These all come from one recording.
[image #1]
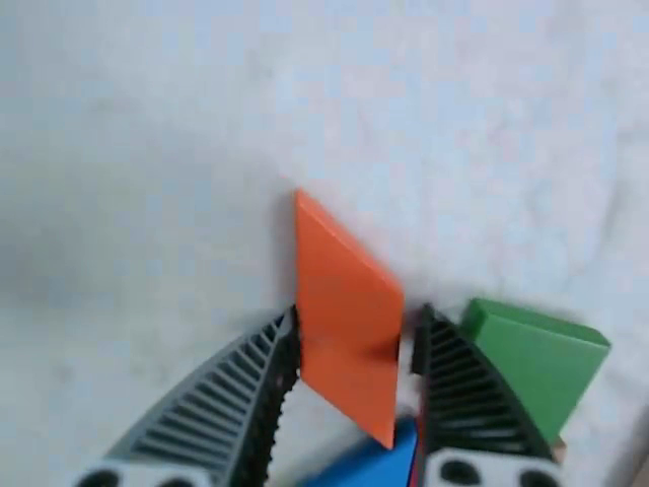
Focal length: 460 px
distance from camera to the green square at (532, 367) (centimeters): 11.4
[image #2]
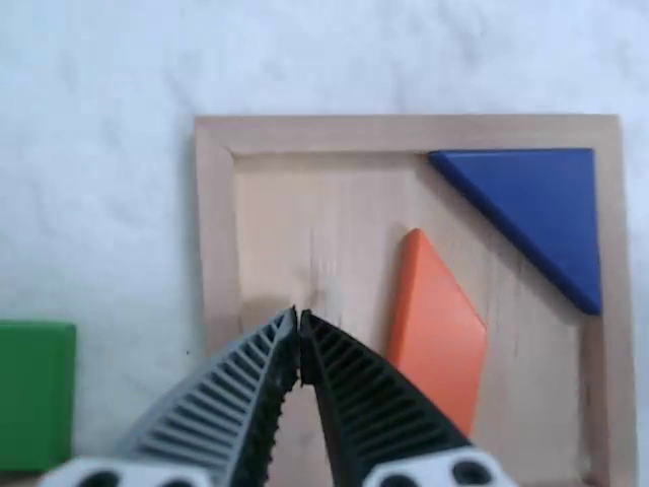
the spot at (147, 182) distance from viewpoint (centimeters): 12.4
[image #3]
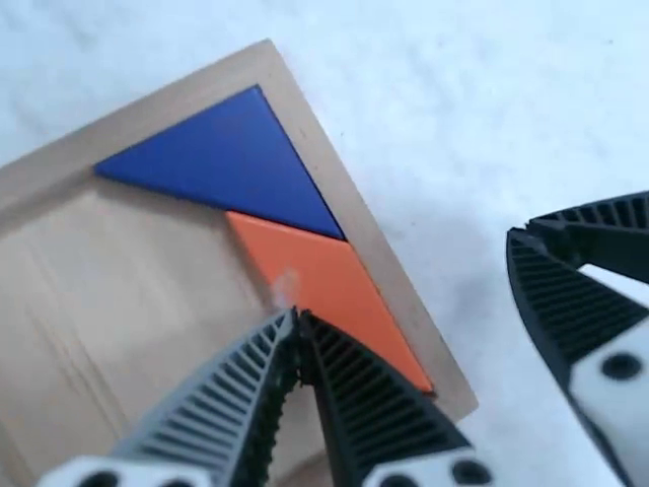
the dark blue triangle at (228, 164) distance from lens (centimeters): 12.2
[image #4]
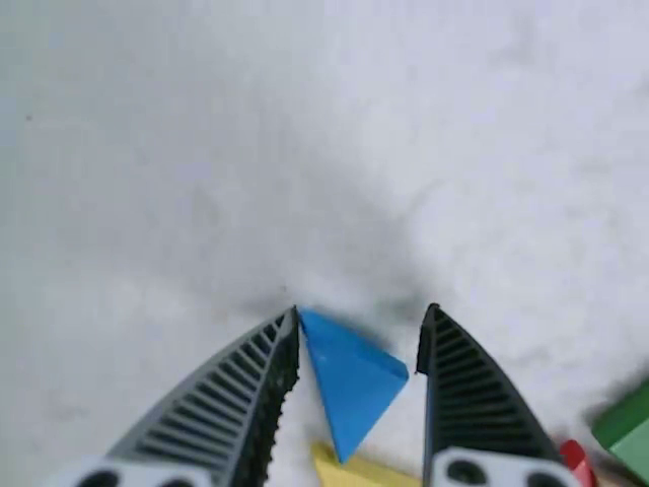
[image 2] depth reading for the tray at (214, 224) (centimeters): 12.6
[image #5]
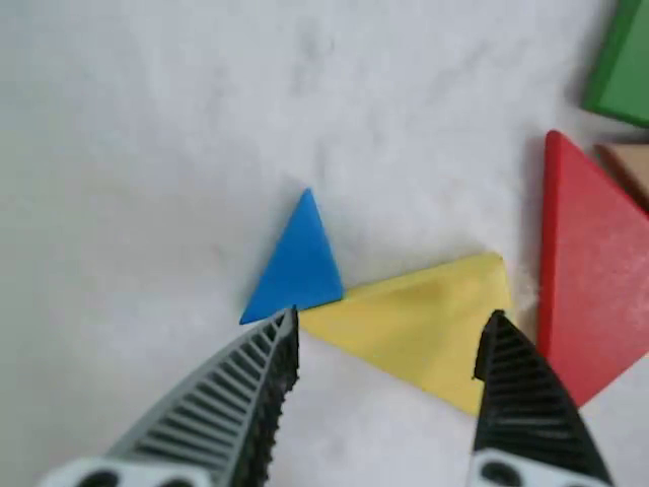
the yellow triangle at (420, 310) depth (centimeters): 13.8
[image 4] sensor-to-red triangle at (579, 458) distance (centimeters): 13.1
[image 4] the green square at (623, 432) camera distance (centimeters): 12.7
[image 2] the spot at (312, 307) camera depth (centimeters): 13.0
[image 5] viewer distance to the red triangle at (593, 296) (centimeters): 13.2
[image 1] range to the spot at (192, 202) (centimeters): 10.6
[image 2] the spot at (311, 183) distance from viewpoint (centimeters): 12.9
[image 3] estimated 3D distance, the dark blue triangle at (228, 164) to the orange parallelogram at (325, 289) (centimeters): 4.3
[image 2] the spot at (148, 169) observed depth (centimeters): 12.5
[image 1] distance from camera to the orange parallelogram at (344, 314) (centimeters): 11.0
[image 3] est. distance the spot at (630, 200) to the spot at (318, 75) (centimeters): 8.8
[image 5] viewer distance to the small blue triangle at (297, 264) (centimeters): 13.6
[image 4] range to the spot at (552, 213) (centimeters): 11.5
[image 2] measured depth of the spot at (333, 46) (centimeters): 13.2
